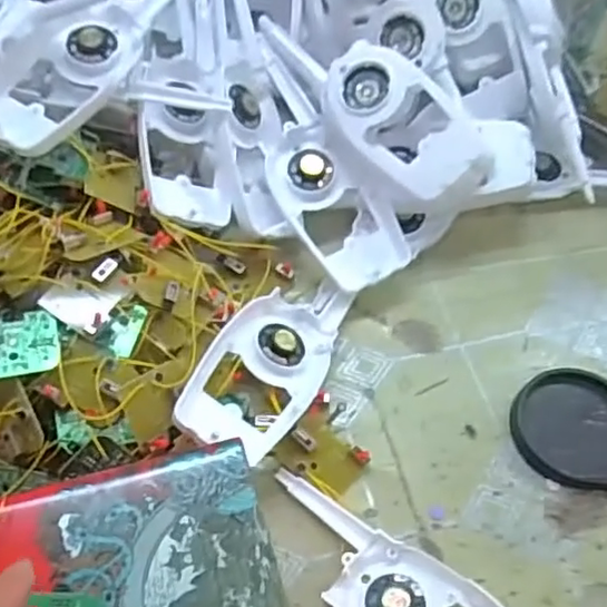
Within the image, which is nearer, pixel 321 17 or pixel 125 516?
pixel 125 516

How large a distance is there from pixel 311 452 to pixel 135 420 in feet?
0.312

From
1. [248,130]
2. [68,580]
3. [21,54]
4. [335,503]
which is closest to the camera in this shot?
[68,580]

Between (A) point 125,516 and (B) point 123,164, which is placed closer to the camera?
(A) point 125,516

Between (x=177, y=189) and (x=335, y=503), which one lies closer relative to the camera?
(x=335, y=503)

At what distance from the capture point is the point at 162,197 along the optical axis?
0.396 metres

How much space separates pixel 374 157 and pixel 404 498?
0.656ft

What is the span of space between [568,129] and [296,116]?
16.6cm

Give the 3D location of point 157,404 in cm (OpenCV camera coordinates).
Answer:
(-7.3, 5.1, 33.9)

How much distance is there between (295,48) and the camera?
0.459 metres

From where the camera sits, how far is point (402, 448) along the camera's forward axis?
37.7 cm

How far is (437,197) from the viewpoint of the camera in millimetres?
404

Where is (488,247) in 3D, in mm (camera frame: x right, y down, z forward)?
(119, -35, 461)

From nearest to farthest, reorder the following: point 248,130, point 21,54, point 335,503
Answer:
1. point 335,503
2. point 21,54
3. point 248,130

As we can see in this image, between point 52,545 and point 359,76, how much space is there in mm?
318

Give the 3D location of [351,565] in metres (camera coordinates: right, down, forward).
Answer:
(0.023, 0.128, 0.328)

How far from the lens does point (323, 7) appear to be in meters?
0.469

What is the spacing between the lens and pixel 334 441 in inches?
14.41

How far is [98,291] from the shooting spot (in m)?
0.359

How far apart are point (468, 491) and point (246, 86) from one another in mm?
279

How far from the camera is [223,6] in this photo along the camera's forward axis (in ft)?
1.496

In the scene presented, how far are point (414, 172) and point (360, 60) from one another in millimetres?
76

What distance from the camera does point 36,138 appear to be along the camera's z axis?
1.210 feet
